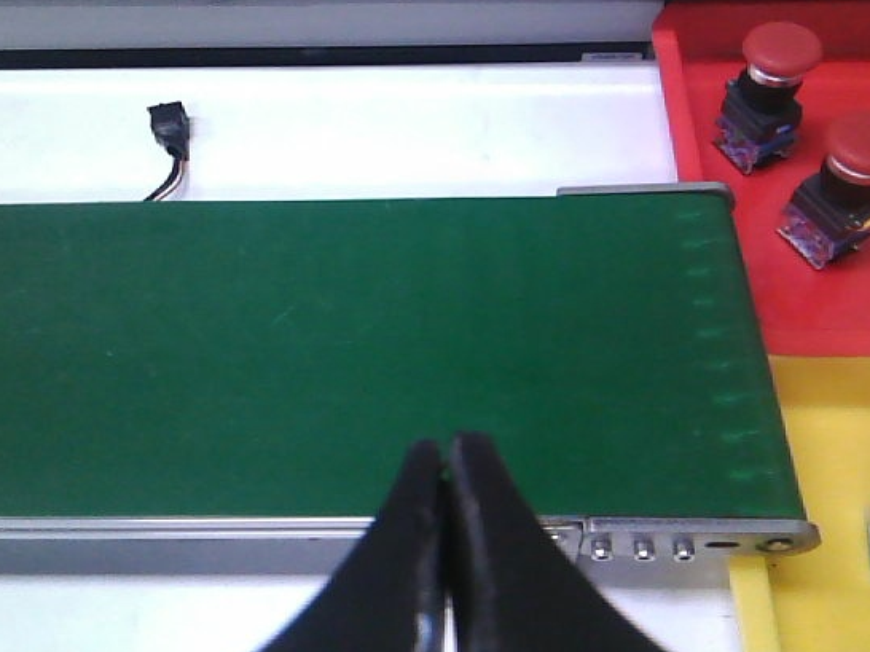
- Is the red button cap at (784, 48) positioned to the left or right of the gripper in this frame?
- Right, judging by the image.
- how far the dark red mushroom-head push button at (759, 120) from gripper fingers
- approx 36.3 centimeters
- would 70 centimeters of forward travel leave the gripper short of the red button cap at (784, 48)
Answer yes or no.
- No
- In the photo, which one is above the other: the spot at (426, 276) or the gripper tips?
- The spot at (426, 276) appears above the gripper tips in the photo.
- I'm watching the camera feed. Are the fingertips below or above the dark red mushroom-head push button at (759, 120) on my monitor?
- The fingertips appear below the dark red mushroom-head push button at (759, 120) in the 2D image.
